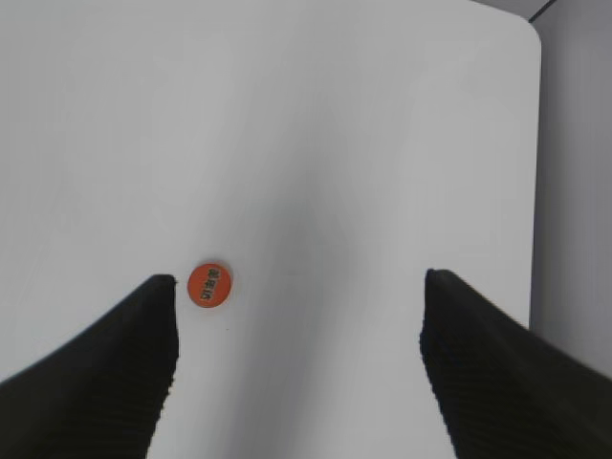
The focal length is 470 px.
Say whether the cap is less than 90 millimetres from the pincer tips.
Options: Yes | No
No
